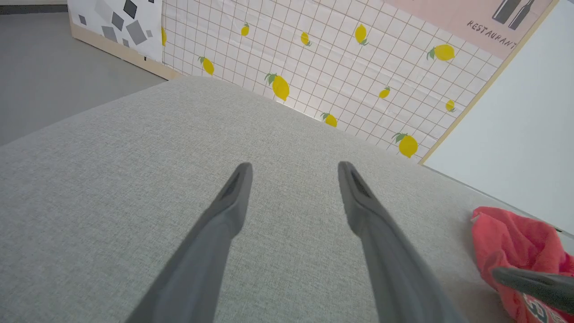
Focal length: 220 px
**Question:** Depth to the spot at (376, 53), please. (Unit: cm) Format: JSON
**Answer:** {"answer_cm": 77.0}

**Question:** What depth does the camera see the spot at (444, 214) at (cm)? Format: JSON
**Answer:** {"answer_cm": 30.5}

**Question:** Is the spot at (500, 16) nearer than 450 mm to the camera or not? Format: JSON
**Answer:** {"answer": false}

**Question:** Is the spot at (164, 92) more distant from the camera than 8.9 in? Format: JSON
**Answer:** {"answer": true}

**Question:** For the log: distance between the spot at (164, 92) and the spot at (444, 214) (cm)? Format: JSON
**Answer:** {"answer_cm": 45.7}

